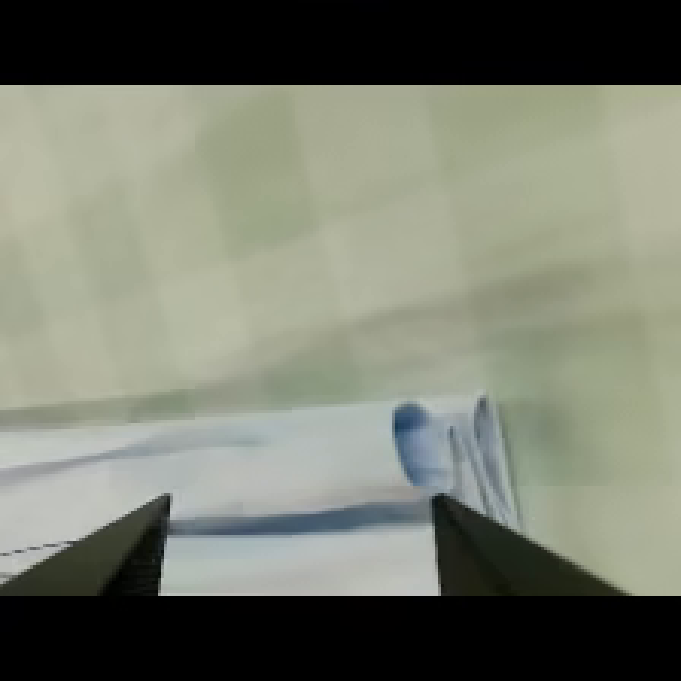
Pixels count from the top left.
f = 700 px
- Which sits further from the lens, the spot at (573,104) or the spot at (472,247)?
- The spot at (472,247)
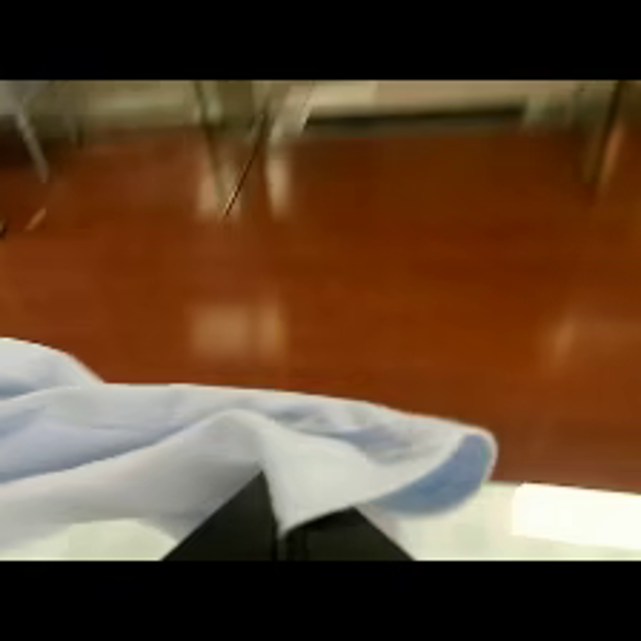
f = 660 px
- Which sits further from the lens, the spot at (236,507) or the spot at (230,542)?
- The spot at (236,507)
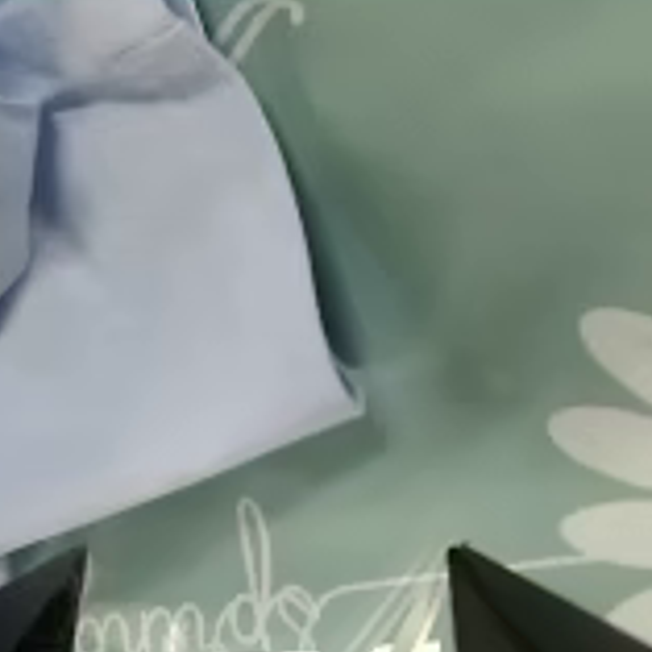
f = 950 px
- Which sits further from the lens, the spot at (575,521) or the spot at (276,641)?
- The spot at (276,641)
